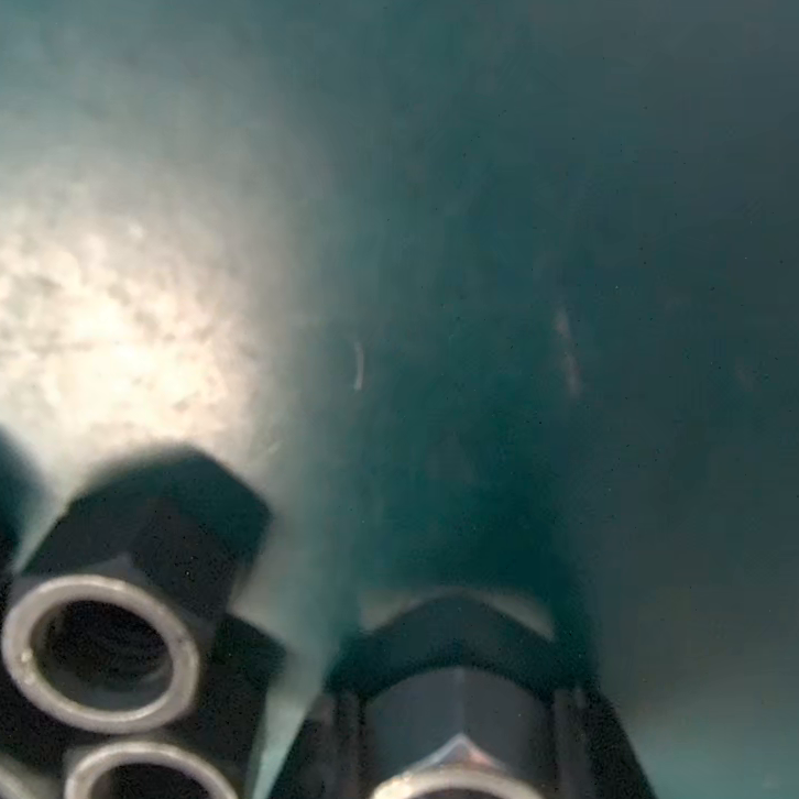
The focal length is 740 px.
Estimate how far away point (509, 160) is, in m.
0.070
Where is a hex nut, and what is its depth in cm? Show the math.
Position in the image: (122, 592)
Opposite edges: (17, 576), (211, 644)
Size in the image = √((211 - 17)² + (644 - 576)²) = 206 px
True size ≈ 2.1 cm
Distance from the camera = focal length · true size / size in the image = 740 · 2.1 / 206 = 7.5 cm
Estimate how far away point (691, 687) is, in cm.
9.3
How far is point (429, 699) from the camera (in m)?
0.085
